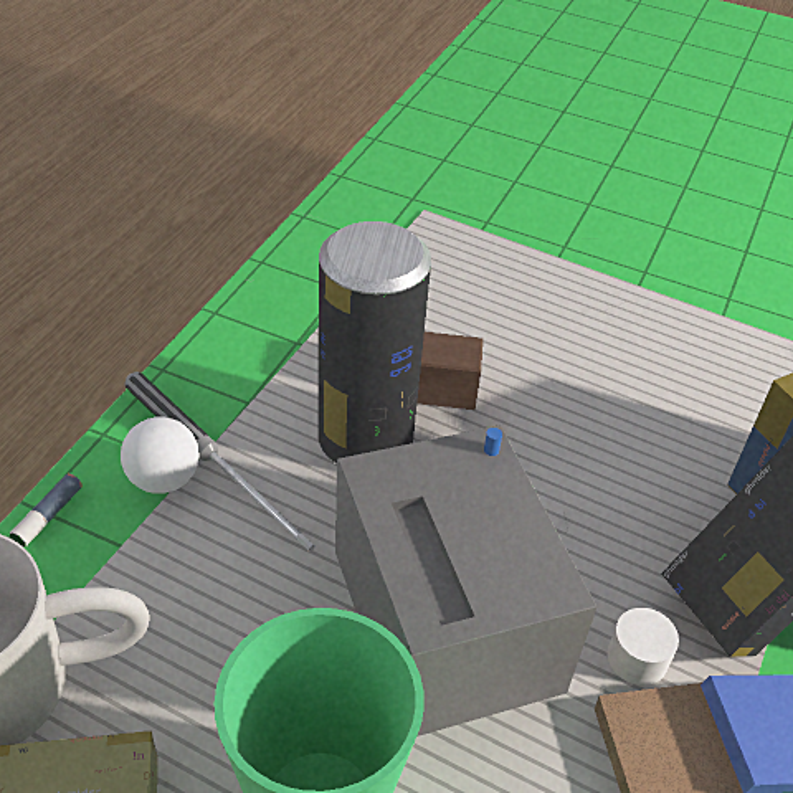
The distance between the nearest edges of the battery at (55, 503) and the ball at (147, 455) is 0.025 metres.
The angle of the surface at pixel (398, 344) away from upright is 0°.
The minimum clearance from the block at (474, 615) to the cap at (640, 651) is 0.026 metres.
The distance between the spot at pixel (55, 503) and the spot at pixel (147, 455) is 0.057 metres.
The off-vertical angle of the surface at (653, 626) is 90°.
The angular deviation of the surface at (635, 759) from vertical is 90°.
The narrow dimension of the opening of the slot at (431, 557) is 0.015 metres.
